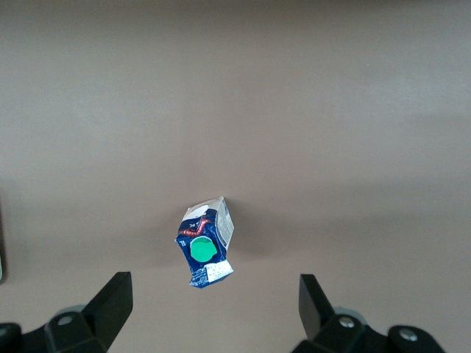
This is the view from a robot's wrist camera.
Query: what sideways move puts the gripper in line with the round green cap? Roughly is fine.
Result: 0.03 m to the left
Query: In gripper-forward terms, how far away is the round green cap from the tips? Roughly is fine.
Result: about 0.21 m
